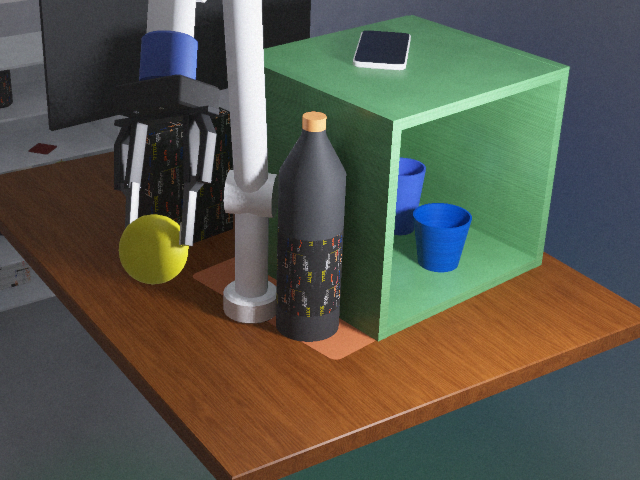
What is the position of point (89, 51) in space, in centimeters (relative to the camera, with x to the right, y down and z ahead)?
(-36.2, -29.6, 178.4)

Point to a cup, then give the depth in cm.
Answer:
(437, 241), 166.6 cm

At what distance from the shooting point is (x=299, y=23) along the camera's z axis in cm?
204.9

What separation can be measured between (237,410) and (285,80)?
0.45m

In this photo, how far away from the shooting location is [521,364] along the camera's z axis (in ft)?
4.97

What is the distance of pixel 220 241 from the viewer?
5.899ft

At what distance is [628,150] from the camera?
4.42m

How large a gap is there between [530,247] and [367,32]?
0.41 metres

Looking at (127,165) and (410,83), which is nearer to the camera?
(127,165)

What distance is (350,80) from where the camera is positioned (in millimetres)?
1532

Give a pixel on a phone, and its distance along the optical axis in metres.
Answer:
[382, 50], 1.627 metres

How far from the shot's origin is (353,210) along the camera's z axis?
1511 millimetres

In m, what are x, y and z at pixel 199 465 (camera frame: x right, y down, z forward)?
(-0.279, 0.522, 2.625)

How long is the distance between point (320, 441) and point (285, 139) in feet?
1.46

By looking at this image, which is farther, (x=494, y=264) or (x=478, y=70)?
(x=494, y=264)

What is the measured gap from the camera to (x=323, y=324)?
153.9 cm

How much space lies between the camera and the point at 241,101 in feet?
4.61

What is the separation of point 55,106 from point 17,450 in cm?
115.4

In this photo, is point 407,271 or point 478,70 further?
point 407,271
